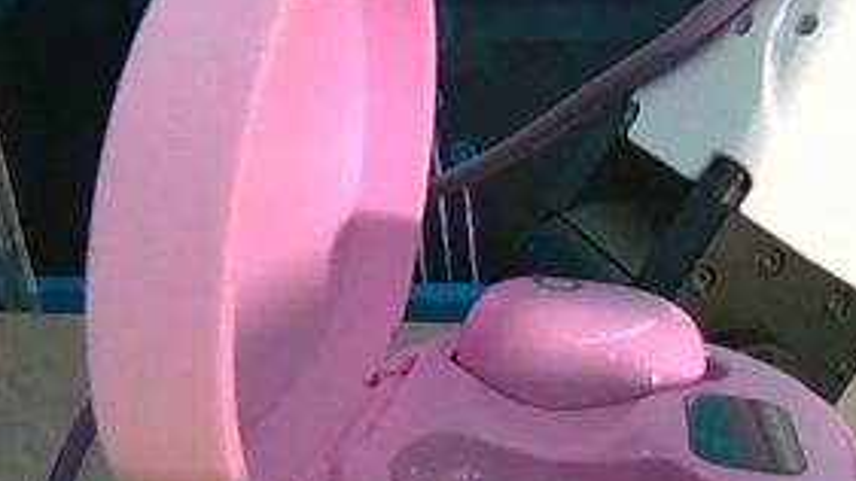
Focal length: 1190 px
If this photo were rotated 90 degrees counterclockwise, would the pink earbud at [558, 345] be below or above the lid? Above
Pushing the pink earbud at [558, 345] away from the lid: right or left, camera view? Right
